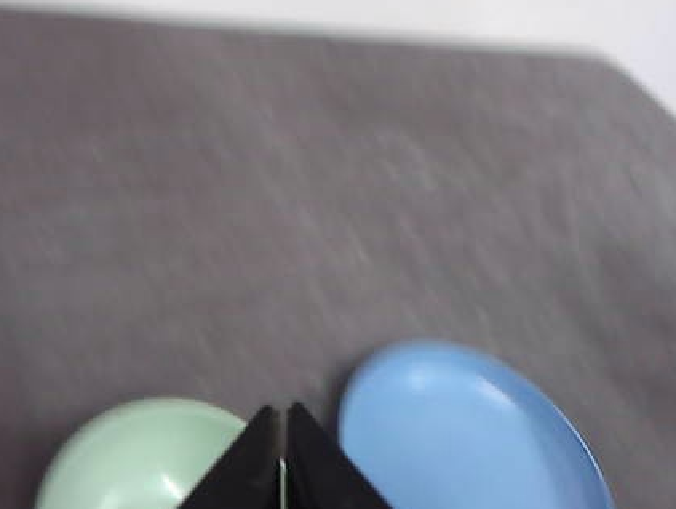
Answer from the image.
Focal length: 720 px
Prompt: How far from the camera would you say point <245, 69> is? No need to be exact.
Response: Depth: 78 cm.

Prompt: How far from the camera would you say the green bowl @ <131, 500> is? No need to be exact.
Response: Depth: 40 cm.

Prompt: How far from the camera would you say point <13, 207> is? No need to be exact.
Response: Depth: 52 cm.

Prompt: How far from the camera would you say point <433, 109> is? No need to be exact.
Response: Depth: 86 cm.

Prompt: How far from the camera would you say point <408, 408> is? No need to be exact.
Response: Depth: 53 cm.

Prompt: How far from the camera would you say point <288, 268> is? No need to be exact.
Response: Depth: 59 cm.

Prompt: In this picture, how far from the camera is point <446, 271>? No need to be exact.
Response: Maybe 66 cm.

